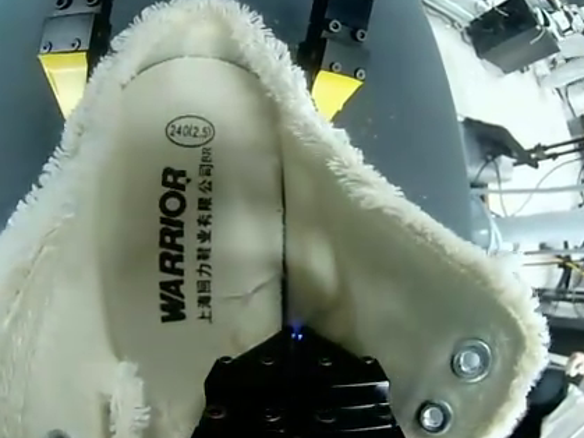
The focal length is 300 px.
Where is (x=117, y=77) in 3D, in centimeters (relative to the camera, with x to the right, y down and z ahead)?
(-5.0, -4.1, 6.6)

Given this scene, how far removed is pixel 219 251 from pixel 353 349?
2.21 inches

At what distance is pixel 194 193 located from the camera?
9.5 centimetres

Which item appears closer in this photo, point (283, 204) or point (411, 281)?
point (411, 281)

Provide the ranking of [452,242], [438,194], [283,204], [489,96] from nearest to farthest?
[452,242], [283,204], [438,194], [489,96]

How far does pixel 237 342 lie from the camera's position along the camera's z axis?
3.80 inches

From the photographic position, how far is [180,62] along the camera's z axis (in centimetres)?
9.2

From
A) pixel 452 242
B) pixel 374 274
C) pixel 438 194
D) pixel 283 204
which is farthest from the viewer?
pixel 438 194

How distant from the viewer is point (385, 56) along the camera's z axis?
163 millimetres

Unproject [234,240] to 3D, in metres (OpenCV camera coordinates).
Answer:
(-0.019, 0.007, 0.099)

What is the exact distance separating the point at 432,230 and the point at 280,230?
0.055 metres

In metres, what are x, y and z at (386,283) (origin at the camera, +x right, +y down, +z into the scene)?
(0.027, 0.018, 0.079)

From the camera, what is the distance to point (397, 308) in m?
0.077

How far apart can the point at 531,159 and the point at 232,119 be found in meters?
0.986

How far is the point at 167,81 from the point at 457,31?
2.106 metres

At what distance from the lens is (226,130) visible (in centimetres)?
10.0

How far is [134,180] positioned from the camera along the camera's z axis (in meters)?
0.087

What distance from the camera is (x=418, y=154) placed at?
6.38 inches

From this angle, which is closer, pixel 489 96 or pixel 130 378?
pixel 130 378

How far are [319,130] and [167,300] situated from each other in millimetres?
71

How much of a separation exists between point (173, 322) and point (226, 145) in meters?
0.063

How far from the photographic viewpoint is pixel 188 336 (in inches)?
3.56
